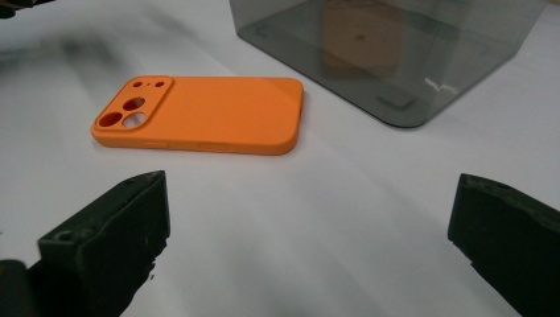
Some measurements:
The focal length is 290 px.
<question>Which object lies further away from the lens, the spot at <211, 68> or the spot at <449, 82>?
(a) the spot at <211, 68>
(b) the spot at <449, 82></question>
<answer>a</answer>
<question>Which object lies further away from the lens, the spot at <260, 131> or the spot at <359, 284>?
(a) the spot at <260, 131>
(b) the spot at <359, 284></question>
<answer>a</answer>
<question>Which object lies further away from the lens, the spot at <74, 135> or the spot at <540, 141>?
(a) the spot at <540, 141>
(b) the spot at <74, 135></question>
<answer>b</answer>
